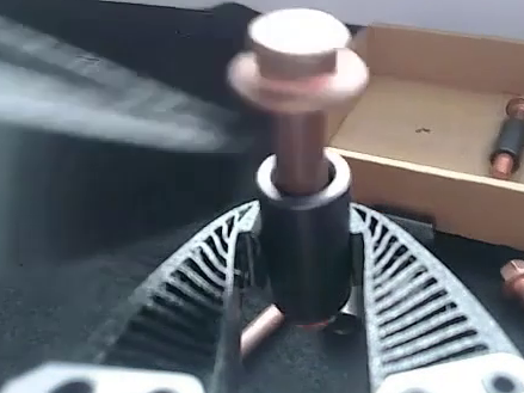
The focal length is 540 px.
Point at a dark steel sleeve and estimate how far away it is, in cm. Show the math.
Location: (302, 229)
Endpoints: (259, 240), (350, 237)
Size in the image = sqrt((350 - 259)^2 + (240 - 237)^2) = 91 px
Real size: about 2.0 cm
Depth = focal length * real size / size in the image = 540 * 2.0 / 91 = 11.9 cm
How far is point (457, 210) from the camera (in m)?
0.282
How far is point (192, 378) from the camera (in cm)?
7.6
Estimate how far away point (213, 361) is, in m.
0.084
